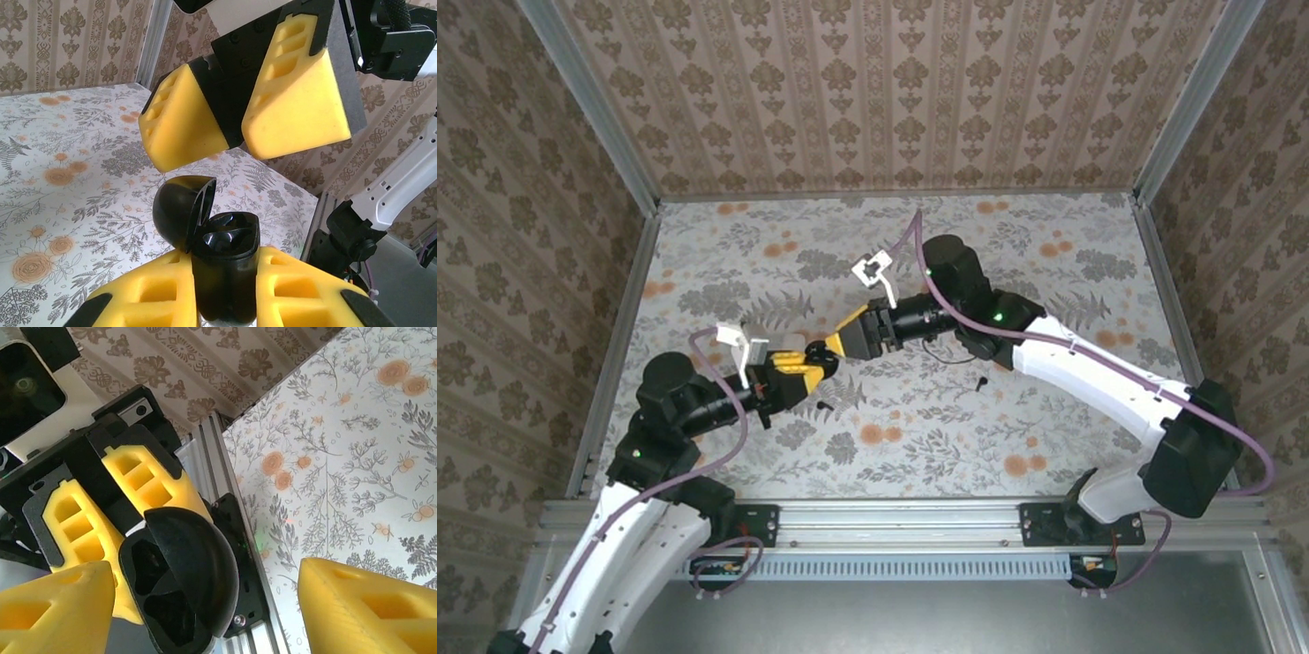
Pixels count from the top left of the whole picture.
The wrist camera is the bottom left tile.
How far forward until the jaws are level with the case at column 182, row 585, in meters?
0.006
